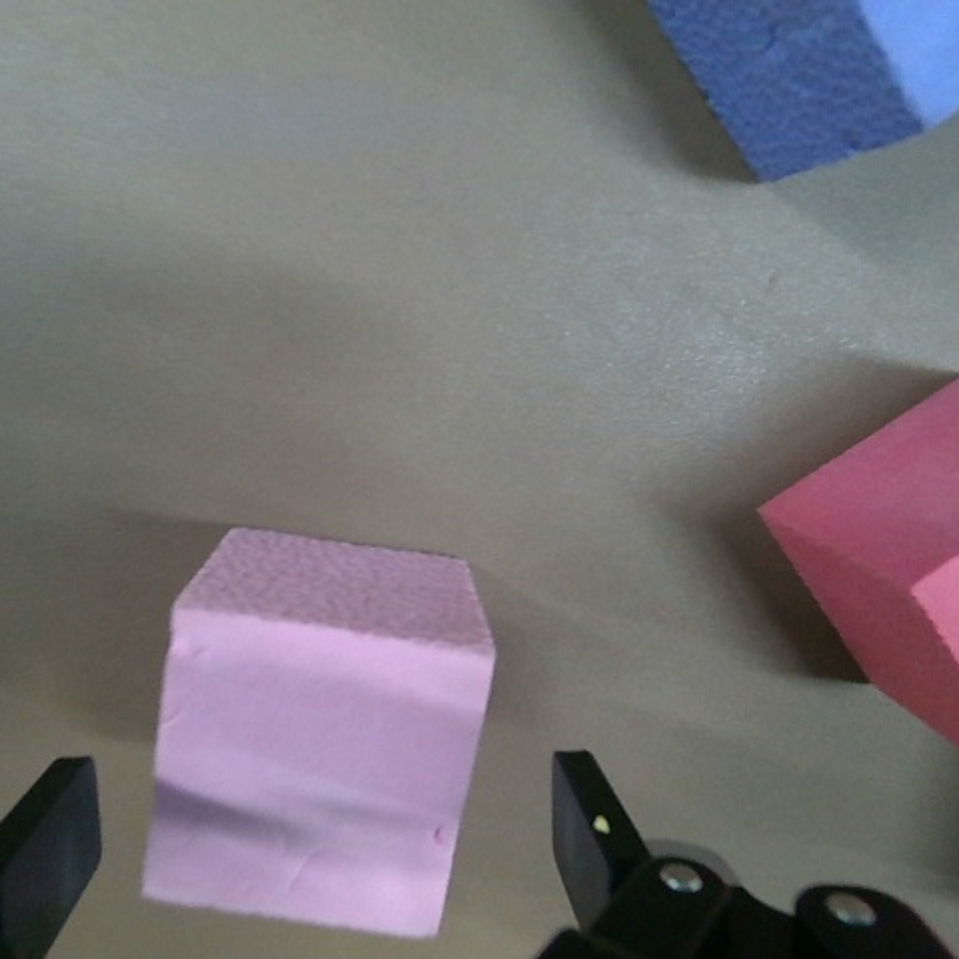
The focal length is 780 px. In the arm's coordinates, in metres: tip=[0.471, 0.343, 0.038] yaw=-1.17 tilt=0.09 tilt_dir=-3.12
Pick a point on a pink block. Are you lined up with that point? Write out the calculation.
Pink block: pixel (330, 664)
Where the gripper would land: (327, 764)
Error right in the picture ≈ 0.002 m
Error up in the picture ≈ 0.032 m
Picture right, in the arm's axes = (cos(yaw), sin(yaw)) = (cos(-1.17), sin(-1.17)) = (0.390, -0.921)
Picture up, in the arm's axes = (-sin(yaw), cos(yaw)) = (0.921, 0.390)
Move = error right × picture right + error up × picture up = 0.002 × (0.390, -0.921) + 0.032 × (0.921, 0.390) = (0.030, 0.011) m
Goal = tip + move = (0.471, 0.343) + (0.030, 0.011) = (0.501, 0.354) m
Distance to move = √(0.030² + 0.011²) = 0.032 m
Lined up (within 0.02 m)? 0.032 ≥ 0.02, so no
